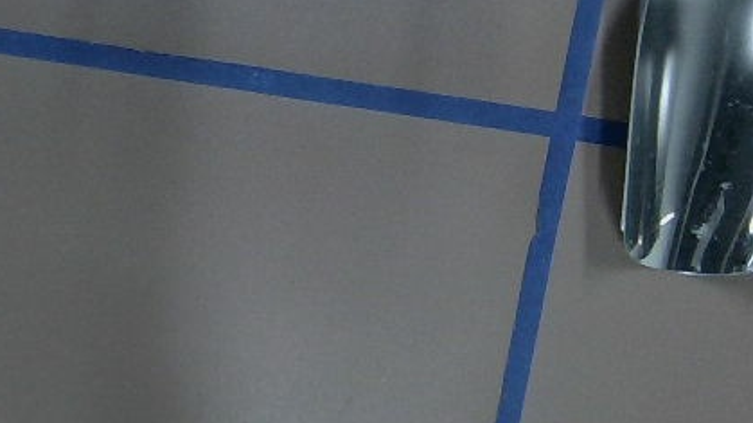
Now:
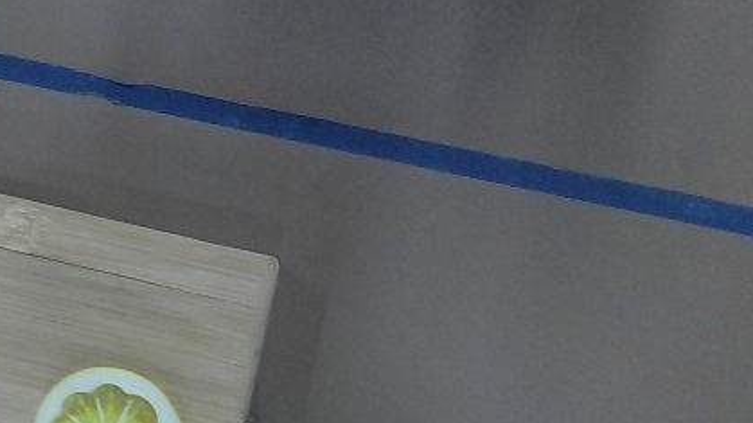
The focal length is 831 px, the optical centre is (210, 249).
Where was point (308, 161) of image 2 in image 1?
out of view
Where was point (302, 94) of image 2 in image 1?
out of view
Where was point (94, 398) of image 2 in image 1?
out of view
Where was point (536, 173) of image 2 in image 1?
[122, 57]
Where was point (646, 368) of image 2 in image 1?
[231, 227]
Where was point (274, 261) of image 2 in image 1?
out of view
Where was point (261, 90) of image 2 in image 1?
out of view
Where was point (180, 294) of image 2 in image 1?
out of view
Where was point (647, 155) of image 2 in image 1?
[215, 35]
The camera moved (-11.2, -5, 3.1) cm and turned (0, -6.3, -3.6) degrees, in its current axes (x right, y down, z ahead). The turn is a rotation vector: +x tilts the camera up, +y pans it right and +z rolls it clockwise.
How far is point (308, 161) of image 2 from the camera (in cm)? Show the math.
In image 1: out of view, so can't triangulate
Depth by eye ~ 31.4 cm
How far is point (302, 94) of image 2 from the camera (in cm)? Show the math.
In image 1: out of view, so can't triangulate
Depth by eye ~ 31.2 cm
